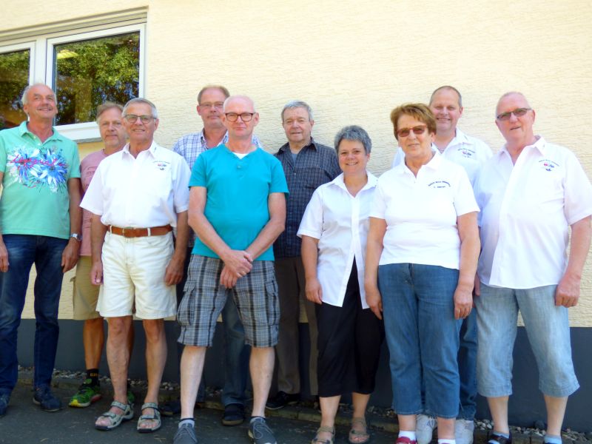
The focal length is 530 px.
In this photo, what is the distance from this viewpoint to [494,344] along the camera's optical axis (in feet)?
10.2

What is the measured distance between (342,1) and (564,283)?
2778mm

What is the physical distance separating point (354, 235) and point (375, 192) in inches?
12.2

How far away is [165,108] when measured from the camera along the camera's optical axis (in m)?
4.84

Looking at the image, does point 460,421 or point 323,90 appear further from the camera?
point 323,90

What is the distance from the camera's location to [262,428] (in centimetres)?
327

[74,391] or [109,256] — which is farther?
[74,391]

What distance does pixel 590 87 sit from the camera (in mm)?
3703

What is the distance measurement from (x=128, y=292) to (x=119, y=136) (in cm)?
135

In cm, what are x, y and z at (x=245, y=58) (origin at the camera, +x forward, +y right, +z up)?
(461, -44, 142)

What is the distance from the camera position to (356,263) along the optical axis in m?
3.31

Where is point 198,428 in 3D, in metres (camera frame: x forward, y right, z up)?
(3.60, -0.66, -1.40)

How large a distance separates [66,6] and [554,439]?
552cm

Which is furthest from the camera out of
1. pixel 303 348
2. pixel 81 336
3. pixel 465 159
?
pixel 81 336

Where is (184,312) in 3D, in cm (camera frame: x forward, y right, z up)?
(330, -69, -56)

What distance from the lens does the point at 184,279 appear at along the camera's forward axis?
13.3 feet

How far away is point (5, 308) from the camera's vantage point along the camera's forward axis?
377 centimetres

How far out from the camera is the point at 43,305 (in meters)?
3.93

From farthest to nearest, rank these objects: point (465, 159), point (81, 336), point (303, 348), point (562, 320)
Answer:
point (81, 336) > point (303, 348) > point (465, 159) > point (562, 320)

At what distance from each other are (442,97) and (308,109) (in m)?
1.02

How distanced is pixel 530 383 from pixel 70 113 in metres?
4.82

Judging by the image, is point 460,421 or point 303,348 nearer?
point 460,421

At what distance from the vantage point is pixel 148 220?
11.7 feet
